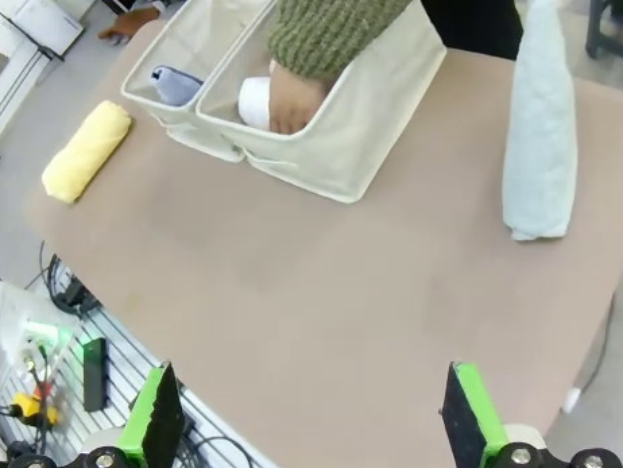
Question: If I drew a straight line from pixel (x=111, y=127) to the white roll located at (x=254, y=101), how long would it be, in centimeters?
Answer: Roughly 38.7 cm.

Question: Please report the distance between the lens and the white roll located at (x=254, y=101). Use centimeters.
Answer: Roughly 68.6 cm.

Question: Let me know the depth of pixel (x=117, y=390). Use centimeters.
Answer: Roughly 88.1 cm.

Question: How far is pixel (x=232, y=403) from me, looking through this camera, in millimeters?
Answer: Roughly 587 mm.

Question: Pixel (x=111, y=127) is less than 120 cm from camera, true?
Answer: Yes.

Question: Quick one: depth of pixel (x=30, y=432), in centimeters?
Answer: Roughly 93.7 cm.

